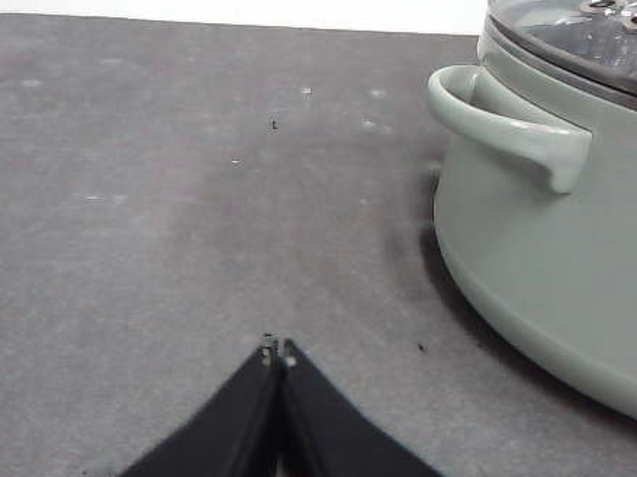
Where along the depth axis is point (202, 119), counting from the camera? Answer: Point (202, 119) sits about 20.5in away.
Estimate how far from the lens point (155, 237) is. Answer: That's 14.7in.
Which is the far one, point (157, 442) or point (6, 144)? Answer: Probably point (6, 144).
